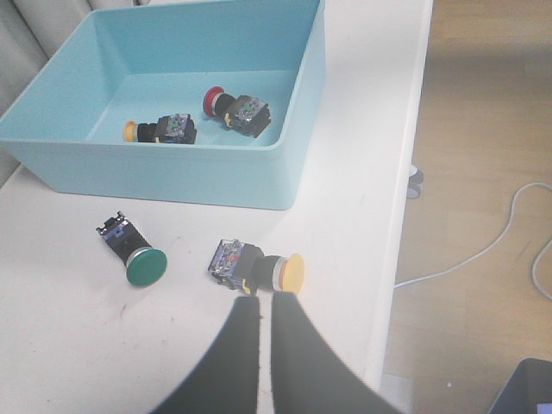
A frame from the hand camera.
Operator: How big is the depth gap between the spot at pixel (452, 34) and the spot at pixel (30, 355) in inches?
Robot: 49.3
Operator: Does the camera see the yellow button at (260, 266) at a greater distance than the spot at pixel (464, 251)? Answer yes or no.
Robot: no
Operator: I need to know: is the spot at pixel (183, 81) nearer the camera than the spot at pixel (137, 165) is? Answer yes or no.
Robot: no
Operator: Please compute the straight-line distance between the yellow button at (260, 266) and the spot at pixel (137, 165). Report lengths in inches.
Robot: 5.9
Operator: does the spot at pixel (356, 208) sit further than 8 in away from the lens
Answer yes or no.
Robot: yes
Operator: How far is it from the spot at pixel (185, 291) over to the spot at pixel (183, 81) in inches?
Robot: 11.4
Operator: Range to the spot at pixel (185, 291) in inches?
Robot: 15.1
